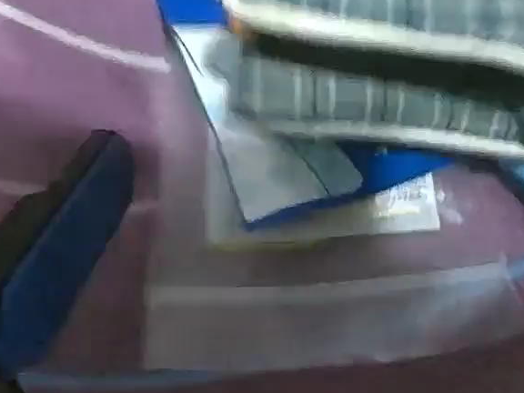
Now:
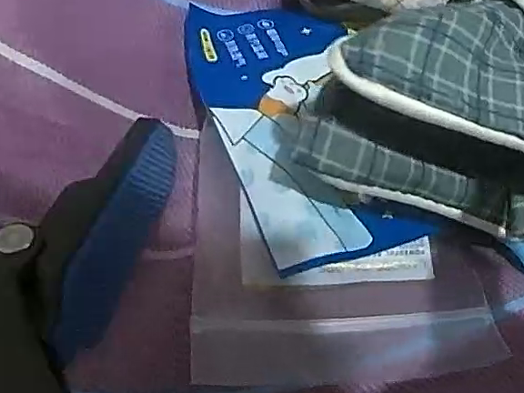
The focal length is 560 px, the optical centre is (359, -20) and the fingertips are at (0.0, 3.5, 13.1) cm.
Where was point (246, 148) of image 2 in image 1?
[214, 78]
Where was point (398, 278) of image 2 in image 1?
[394, 230]
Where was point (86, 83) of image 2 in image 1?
[41, 14]
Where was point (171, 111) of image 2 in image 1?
[135, 38]
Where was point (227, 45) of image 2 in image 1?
out of view
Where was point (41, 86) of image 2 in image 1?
out of view
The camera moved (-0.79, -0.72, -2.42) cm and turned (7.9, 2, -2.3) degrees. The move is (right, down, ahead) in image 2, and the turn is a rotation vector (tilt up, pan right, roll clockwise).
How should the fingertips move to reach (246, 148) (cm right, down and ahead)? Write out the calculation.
In image 1: (214, 78)
Lens distortion: small
Corrected for the turn = (214, 78) rotated by (-7.9, -2, 2.3) degrees = (182, 155)
Disparity in x = 182 - 246 = -64 px
Pixels from centre = 182 - 359 = -177 px
Depth = (focal length * move right - pixels from centre * move ahead) / disparity = (560 * (-0.79) - (-177) * (-2.42)) / (-64) = (-442.4 - 428.34) / (-64) = -870.74 / (-64) = 13.6 cm
Right of the camera: about -2.9 cm
Down from the camera: about 4.3 cm
From the fingertips = (right, down, depth) - fingertips = (-2.9, 4.3, 13.6) - (0.0, 3.5, 13.1) = (-2.9, 0.8, 0.5) cm
Between the fingers? maybe
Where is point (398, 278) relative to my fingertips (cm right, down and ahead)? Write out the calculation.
In image 1: (394, 230)
Lens distortion: too large to triangulate
Estimated depth: about 12.2 cm
Right of the camera: about 0.9 cm
Down from the camera: about 7.3 cm
From the fingertips = (right, down, depth) - fingertips = (0.9, 7.3, 12.2) - (0.0, 3.5, 13.1) = (0.9, 3.8, -0.9) cm
Between the fingers? no
